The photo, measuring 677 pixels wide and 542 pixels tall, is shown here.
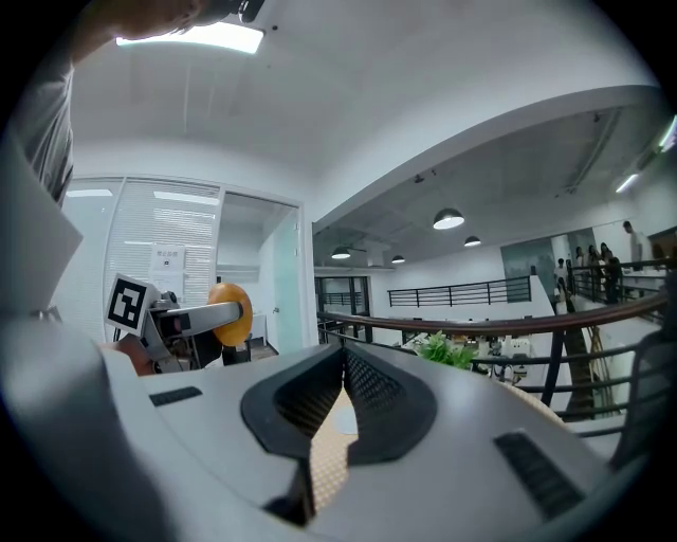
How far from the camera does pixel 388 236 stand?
6.426 meters

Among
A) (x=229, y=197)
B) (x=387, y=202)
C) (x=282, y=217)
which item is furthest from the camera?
(x=387, y=202)

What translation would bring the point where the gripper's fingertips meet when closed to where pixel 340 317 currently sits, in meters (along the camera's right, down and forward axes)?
(-0.035, 0.510, 1.625)

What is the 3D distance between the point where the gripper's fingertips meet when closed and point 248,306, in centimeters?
16.2

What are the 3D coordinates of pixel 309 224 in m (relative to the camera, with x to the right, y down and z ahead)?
(-0.445, -0.538, 2.000)

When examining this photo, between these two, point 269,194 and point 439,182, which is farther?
point 439,182

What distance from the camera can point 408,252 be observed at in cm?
673.4

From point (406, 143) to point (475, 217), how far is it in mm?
5450

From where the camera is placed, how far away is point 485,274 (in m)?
4.756

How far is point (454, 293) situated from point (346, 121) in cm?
672.7

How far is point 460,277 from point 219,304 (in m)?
7.105

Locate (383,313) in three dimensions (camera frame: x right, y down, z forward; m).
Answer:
(1.991, 2.378, 7.725)

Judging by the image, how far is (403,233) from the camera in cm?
609.2

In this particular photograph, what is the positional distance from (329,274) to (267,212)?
14.103 ft

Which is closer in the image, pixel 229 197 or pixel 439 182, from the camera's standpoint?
pixel 229 197

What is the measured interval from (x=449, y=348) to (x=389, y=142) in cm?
154.9

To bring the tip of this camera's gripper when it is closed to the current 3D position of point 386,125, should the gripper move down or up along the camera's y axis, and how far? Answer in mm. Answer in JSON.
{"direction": "up", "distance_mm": 1370}

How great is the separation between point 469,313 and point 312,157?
23.308 ft

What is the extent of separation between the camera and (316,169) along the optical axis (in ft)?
7.127

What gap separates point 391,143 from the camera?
1143 millimetres

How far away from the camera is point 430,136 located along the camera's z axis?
87.5 cm

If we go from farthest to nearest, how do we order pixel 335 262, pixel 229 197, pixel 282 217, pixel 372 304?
pixel 372 304
pixel 335 262
pixel 282 217
pixel 229 197

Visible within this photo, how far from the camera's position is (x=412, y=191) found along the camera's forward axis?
11.604ft

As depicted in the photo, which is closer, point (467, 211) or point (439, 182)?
point (439, 182)

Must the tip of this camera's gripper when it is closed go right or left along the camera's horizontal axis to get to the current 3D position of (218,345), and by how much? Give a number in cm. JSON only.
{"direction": "left", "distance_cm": 17.9}

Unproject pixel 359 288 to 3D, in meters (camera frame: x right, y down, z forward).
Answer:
(0.721, 1.031, 7.449)

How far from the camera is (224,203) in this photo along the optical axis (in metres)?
1.512
